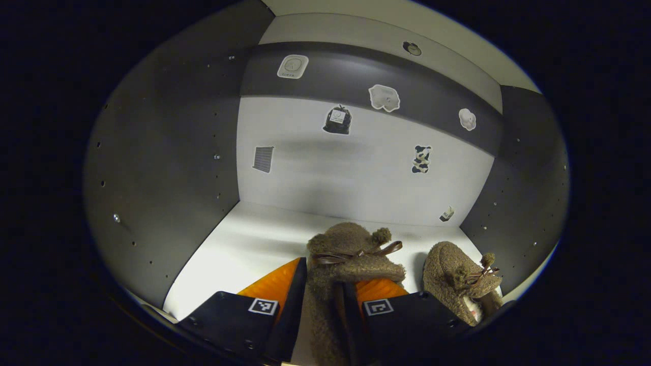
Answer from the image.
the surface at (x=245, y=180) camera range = 0.41 m
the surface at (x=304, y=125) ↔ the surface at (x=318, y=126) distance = 0.03 m
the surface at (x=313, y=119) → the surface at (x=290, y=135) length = 0.07 m
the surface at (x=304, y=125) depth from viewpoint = 0.33 m
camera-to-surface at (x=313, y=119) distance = 0.32 m
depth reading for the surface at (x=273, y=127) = 0.33 m
